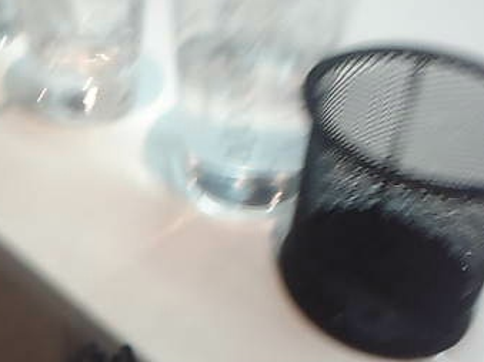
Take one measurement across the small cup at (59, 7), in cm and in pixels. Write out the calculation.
Actual size ≈ 6.8 cm
Opposite edges: (14, 2), (142, 18)
Apparent size = √((142 − 14)² + (18 − 2)²) = 129 px
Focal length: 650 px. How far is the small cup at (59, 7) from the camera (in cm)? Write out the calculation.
Distance from the camera = focal length × actual size / apparent size = 650 × 6.8 / 129 = 34.3 cm
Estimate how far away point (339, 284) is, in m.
0.270
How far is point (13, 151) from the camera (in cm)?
36.5
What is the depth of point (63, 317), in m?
0.285
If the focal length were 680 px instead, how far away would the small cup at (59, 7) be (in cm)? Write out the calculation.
Distance from the camera = focal length × actual size / apparent size = 680 × 6.8 / 129 = 35.8 cm
